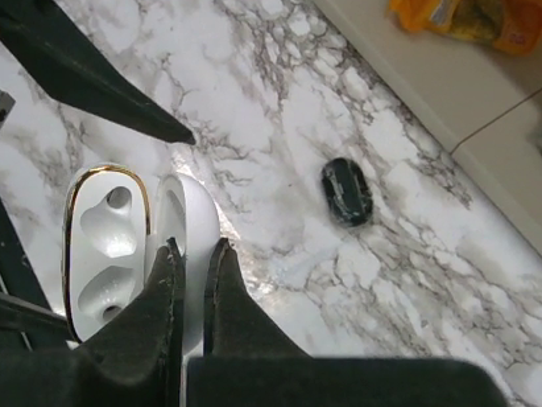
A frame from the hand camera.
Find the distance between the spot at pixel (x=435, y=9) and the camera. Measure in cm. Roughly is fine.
Looks like 49 cm.
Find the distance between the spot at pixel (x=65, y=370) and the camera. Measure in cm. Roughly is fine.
Looks like 4 cm.
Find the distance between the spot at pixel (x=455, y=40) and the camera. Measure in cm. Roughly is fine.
Looks like 53 cm.
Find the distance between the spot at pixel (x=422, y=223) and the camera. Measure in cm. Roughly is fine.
Looks like 49 cm.
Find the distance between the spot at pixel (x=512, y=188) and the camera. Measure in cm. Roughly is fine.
Looks like 48 cm.
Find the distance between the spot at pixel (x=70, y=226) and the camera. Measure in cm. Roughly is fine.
Looks like 14 cm.
